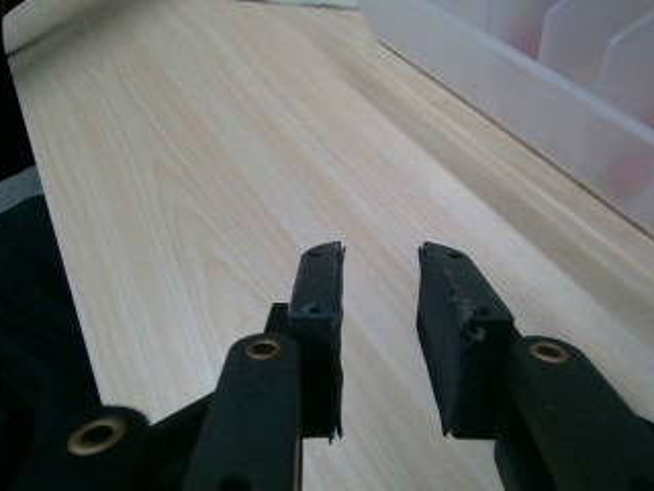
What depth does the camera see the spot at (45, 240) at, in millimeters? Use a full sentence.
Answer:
The z-distance from the camera to the spot at (45, 240) is 326 millimeters.
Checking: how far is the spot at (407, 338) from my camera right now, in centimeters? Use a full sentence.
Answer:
The depth of the spot at (407, 338) is 16.2 centimeters.
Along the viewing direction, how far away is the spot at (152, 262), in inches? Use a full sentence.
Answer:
Seen from the camera, the spot at (152, 262) lies at a depth of 8.7 inches.
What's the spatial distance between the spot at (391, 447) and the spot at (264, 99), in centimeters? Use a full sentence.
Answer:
The 3D distance between the spot at (391, 447) and the spot at (264, 99) comes to 19.8 centimeters.
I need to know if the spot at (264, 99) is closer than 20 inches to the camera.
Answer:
yes
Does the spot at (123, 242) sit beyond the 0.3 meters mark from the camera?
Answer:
no
